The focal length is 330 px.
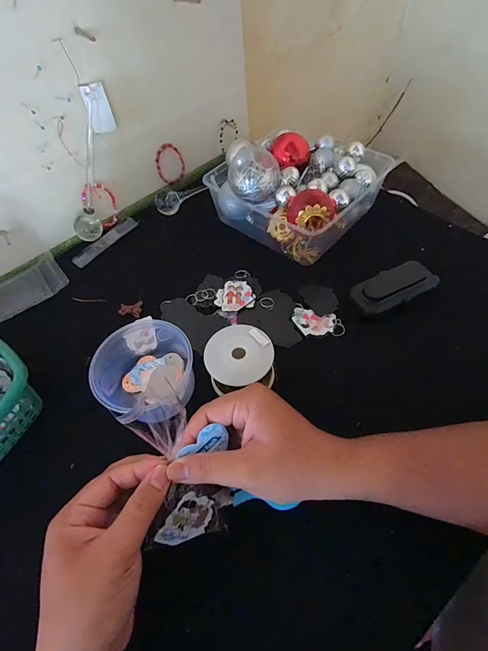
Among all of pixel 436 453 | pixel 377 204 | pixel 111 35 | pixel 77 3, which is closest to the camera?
pixel 436 453

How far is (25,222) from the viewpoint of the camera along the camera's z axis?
18.27 inches

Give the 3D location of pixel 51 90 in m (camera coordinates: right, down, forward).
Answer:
(-0.229, -0.279, 0.395)

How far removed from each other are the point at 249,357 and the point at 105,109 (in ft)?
1.245

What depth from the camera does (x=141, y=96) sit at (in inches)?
18.64

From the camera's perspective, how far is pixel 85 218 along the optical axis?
19.41 inches

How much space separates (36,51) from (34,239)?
0.736 feet

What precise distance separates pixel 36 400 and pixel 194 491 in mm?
202

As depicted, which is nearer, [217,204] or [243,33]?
[217,204]

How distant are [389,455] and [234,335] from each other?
6.71 inches

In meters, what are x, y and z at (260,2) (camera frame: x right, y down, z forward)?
(0.026, -0.512, 0.526)

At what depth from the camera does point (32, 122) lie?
400 mm

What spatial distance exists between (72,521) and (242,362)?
178mm

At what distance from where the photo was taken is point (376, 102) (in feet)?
2.940

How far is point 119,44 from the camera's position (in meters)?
0.423

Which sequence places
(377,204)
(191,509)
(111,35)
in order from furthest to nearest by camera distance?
(377,204) → (111,35) → (191,509)

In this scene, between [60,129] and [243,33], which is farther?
[243,33]

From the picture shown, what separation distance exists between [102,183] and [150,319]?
0.774ft

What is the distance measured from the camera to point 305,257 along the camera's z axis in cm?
44.9

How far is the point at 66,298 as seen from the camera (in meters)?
0.458

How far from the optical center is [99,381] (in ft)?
1.036

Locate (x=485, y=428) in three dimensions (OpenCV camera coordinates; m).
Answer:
(0.191, 0.082, 0.263)
